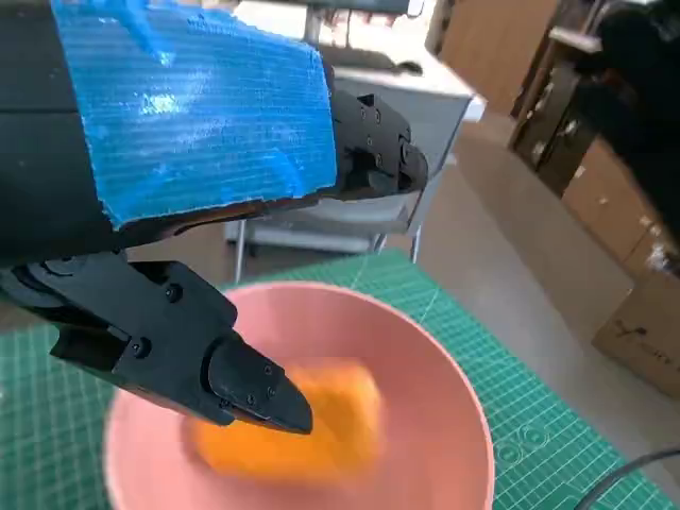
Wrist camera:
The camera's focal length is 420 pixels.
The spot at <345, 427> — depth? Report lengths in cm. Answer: roughly 20.9 centimetres
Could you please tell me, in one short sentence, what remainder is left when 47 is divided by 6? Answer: The remainder is 5.
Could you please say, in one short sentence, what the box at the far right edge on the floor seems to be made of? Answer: It seems to be made of cardboard.
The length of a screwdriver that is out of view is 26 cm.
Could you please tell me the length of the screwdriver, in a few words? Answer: It is 26 cm.
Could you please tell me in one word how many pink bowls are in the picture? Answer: One
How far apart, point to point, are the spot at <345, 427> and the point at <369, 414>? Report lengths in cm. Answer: roughly 1.3 centimetres
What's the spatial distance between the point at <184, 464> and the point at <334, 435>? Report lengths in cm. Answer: roughly 8.2 centimetres
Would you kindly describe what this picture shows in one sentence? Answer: A black robotic gripper with blue tape on it is held over a pink bowl containing a blurry orange object, on a green gridded mat in a cluttered room.
